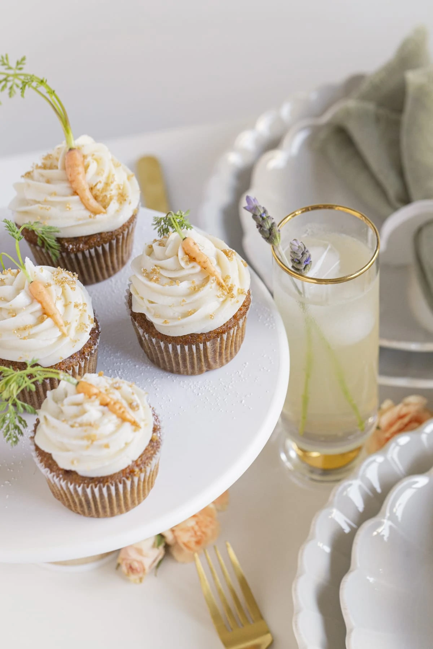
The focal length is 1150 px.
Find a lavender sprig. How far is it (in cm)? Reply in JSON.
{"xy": [310, 321], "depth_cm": 65.9}
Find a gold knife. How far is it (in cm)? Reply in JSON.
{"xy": [152, 184], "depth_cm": 88.4}
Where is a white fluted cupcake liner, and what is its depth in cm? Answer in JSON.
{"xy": [100, 492], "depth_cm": 56.4}
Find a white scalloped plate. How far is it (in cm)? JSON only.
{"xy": [250, 153], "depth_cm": 88.1}
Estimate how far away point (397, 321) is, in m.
0.793
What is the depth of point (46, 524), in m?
0.574
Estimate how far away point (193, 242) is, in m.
0.608
